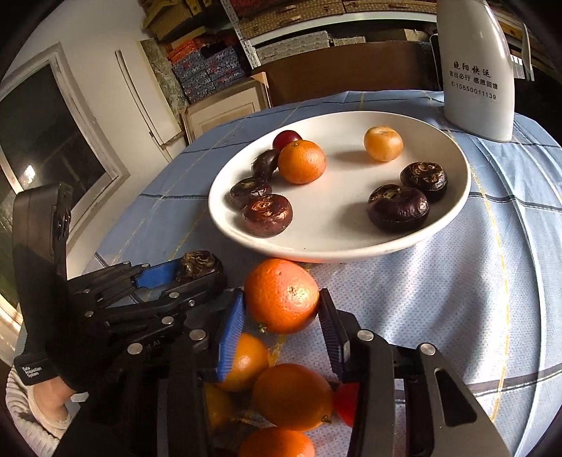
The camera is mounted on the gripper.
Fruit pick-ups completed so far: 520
1. What is the distance between the camera and the surface at (x=379, y=320)? Use a full sentence.
The surface at (x=379, y=320) appears at a camera distance of 11.3 cm.
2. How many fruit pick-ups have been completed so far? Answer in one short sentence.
So far, 520 fruit pick-ups have been completed.
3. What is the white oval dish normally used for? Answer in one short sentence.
It is normally used for holding or serving food.
4. Depth to the white plate at (x=351, y=251), please. Use a full sentence.
From where the picture was taken, the white plate at (x=351, y=251) is about 10.6 cm away.
5. Between the surface at (x=278, y=302) and the surface at (x=248, y=319), how far is it? Use a full sentence.
The estimated distance from the surface at (x=278, y=302) to the surface at (x=248, y=319) is 5.0 cm.
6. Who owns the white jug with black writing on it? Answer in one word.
Unknown
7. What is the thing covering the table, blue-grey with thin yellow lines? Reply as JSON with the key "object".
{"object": "tablecloth"}
8. Give the 3D distance separating the white plate at (x=351, y=251) and the surface at (x=402, y=193). Use a full sentence.
As the crow flies, the white plate at (x=351, y=251) to the surface at (x=402, y=193) is 6.8 cm.
